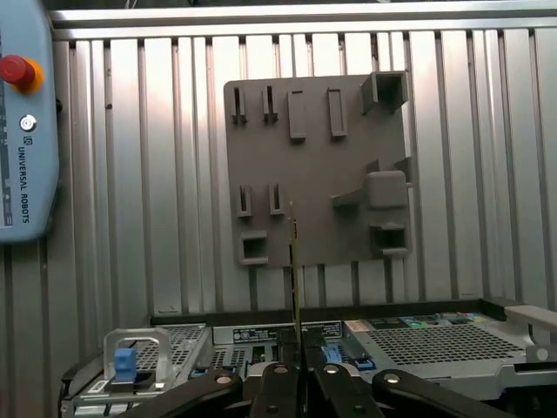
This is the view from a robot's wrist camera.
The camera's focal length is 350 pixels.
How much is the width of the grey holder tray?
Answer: 0.199 m
